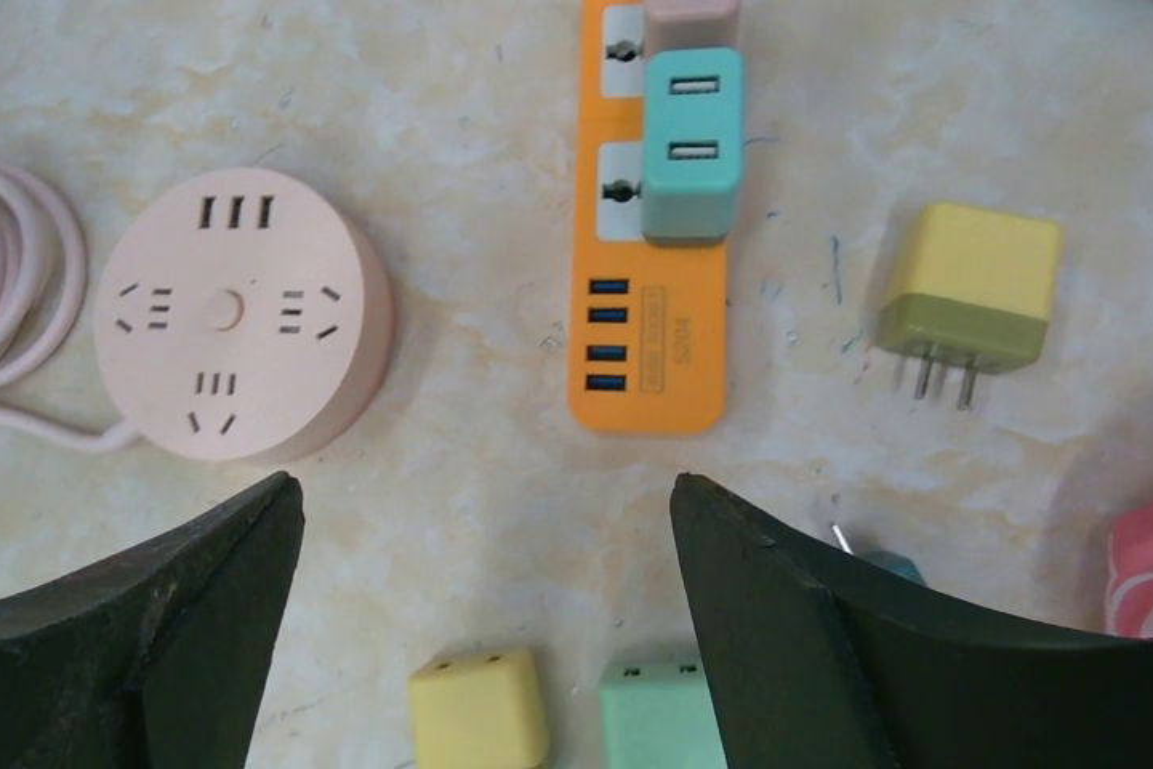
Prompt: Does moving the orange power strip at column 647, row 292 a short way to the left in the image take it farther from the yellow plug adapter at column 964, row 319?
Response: yes

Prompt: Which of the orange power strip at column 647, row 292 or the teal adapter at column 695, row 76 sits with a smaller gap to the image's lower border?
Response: the orange power strip

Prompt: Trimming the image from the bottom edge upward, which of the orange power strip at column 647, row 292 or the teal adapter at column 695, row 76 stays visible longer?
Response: the teal adapter

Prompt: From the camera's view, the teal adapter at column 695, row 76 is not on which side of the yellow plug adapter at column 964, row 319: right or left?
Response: right

